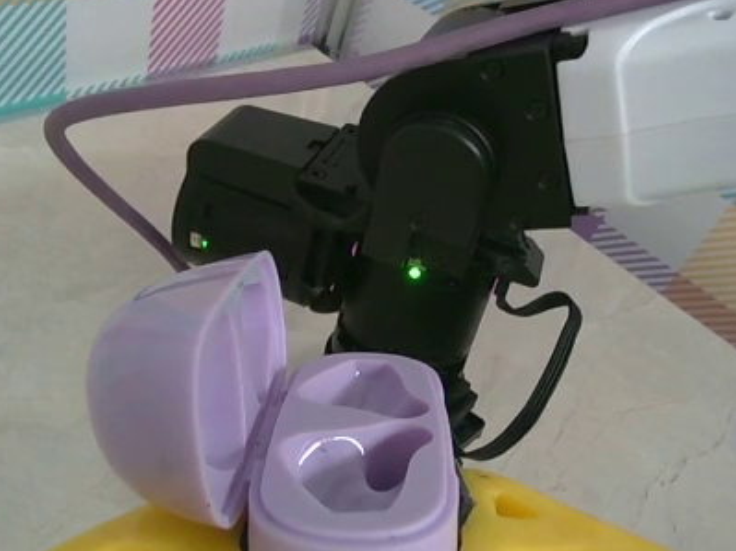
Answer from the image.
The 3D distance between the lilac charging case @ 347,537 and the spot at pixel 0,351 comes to 0.411 meters.
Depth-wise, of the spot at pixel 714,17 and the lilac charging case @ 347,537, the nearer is the lilac charging case @ 347,537.
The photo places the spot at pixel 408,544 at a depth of 0.062 meters.
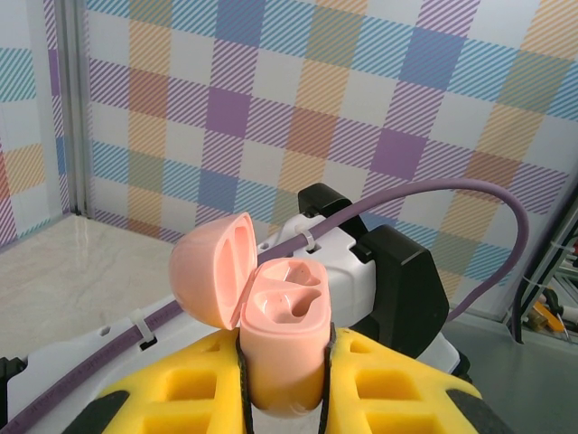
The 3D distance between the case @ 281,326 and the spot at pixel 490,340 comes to 0.810 meters.
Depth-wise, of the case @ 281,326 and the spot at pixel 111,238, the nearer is the case @ 281,326.
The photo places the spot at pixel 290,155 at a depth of 0.737 meters.
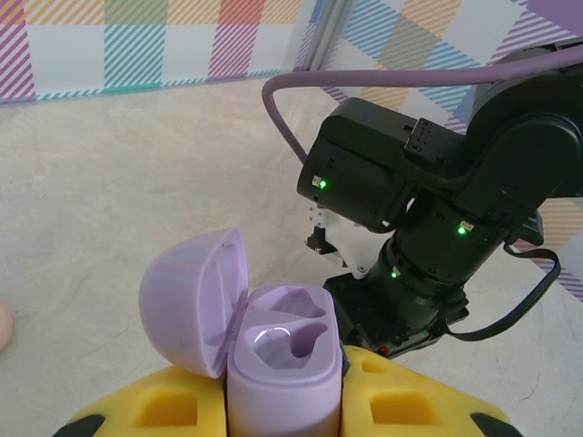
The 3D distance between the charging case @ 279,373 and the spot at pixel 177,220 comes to 0.369 meters.
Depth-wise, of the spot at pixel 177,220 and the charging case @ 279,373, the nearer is the charging case @ 279,373.
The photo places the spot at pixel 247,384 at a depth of 0.063 meters.
